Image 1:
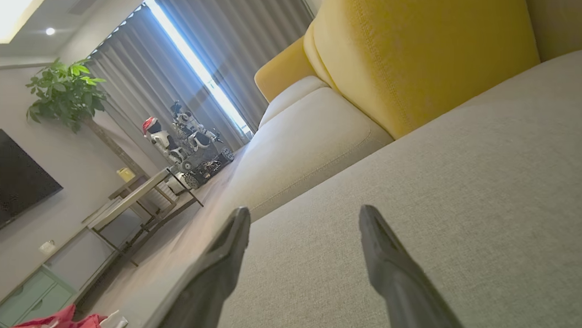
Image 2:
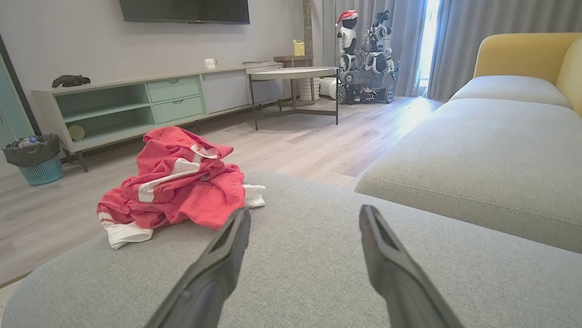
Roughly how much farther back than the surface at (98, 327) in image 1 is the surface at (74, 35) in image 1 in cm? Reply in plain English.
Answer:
Along the optical axis, the surface at (74, 35) in image 1 is offset behind the surface at (98, 327) in image 1 by 315 cm.
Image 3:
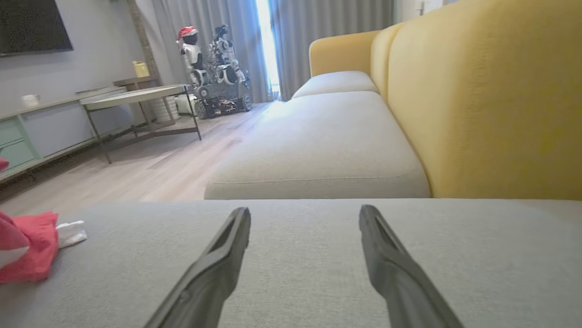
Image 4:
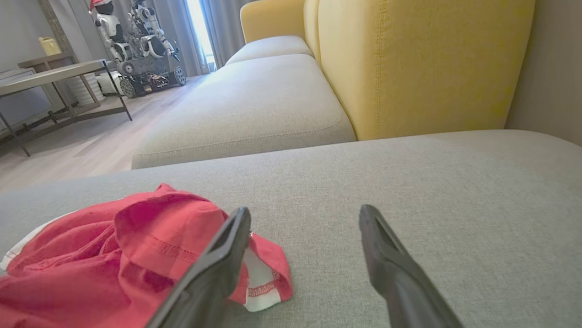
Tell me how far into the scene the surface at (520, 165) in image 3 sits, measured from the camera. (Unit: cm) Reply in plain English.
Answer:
The camera is separated from the surface at (520, 165) in image 3 by 47 cm.
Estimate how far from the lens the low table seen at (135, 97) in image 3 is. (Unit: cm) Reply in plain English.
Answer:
From the lens, the low table seen at (135, 97) in image 3 is about 209 cm away.
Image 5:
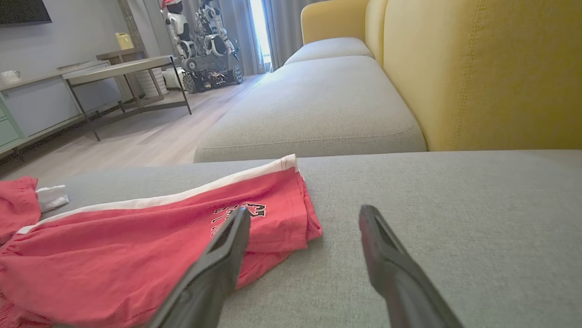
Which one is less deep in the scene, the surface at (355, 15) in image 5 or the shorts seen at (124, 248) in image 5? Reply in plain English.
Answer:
Between the surface at (355, 15) in image 5 and the shorts seen at (124, 248) in image 5, the one that comes first in depth is the shorts seen at (124, 248) in image 5.
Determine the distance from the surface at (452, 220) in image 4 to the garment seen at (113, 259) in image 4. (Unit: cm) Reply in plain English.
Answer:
The vector from the surface at (452, 220) in image 4 to the garment seen at (113, 259) in image 4 has a length of 29 cm.
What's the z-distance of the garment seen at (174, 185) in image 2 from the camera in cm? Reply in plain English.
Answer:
The estimated depth of the garment seen at (174, 185) in image 2 from the camera is 40 cm.
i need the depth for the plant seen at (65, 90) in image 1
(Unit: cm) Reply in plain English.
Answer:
As far as I can tell, the plant seen at (65, 90) in image 1 is 300 cm from the camera.
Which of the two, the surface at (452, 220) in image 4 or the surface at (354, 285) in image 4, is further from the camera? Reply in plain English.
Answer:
Of the two, the surface at (452, 220) in image 4 and the surface at (354, 285) in image 4, the farther is the surface at (452, 220) in image 4.
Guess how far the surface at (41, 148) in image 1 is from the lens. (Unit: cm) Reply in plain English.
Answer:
The z-distance from the camera to the surface at (41, 148) in image 1 is 276 cm.
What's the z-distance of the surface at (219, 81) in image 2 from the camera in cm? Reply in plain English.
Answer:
Along the camera's viewing axis, the surface at (219, 81) in image 2 is 246 cm out.
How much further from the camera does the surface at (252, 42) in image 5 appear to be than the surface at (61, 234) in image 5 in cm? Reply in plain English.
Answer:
With the surface at (61, 234) in image 5 set to zero depth, the surface at (252, 42) in image 5 sits at 343 cm.
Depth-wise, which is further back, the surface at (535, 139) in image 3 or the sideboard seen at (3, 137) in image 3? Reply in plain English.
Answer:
Out of the surface at (535, 139) in image 3 and the sideboard seen at (3, 137) in image 3, the one further from the camera is the sideboard seen at (3, 137) in image 3.
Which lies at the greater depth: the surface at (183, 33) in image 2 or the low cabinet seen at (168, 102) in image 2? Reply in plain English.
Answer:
Of the surface at (183, 33) in image 2 and the low cabinet seen at (168, 102) in image 2, the more remote from the camera is the surface at (183, 33) in image 2.
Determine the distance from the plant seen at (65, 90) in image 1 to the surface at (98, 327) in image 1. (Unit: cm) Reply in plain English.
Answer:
The 3D distance between the plant seen at (65, 90) in image 1 and the surface at (98, 327) in image 1 comes to 346 cm.
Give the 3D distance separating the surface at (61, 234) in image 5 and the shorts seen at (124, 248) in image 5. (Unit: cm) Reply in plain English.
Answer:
Measured in 3D, the distance from the surface at (61, 234) in image 5 to the shorts seen at (124, 248) in image 5 is 6 cm.
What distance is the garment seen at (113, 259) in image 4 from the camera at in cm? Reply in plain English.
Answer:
The z-distance from the camera to the garment seen at (113, 259) in image 4 is 18 cm.
